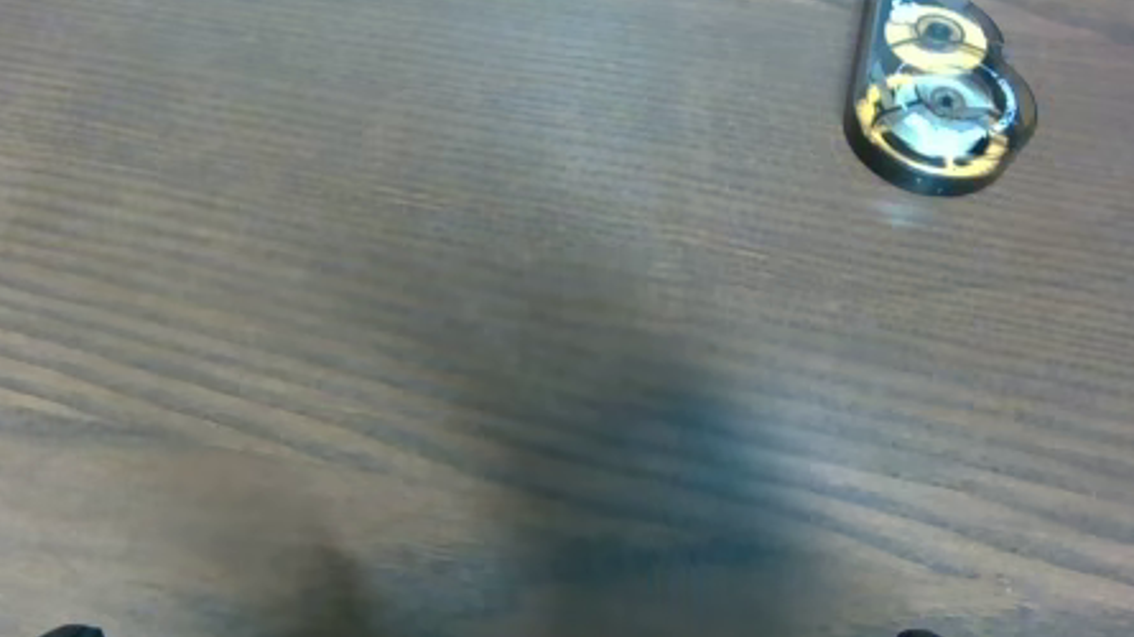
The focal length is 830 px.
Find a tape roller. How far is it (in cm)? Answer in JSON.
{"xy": [939, 103], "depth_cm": 22.5}
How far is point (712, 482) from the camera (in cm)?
18.8
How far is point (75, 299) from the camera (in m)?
0.21
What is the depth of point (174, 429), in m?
0.19
